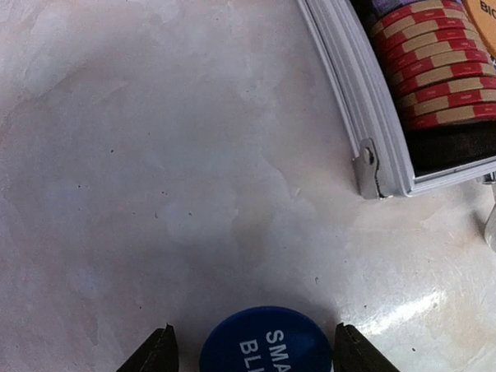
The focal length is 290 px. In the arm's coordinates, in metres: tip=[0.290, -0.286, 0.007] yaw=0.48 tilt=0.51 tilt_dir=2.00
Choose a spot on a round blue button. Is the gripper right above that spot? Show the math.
Round blue button: pixel (265, 350)
Where the gripper would land: (254, 342)
Error right in the picture ~ 0.003 m
Error up in the picture ~ 0.000 m
Picture right, in the arm's axes = (cos(yaw), sin(yaw)) = (cos(0.48), sin(0.48)) = (0.887, 0.462)
Picture up, in the arm's axes = (-sin(yaw), cos(yaw)) = (-0.462, 0.887)
Move = error right * picture right + error up * picture up = 0.003 * (0.887, 0.462) + 0.000 * (-0.462, 0.887) = (0.003, 0.001) m
Goal = tip + move = (0.290, -0.286) + (0.003, 0.001) = (0.293, -0.285) m
Distance to move = sqrt(0.003**2 + 0.001**2) = 0.003 m
Lined up (within 0.02 m)? 0.003 < 0.02, so yes
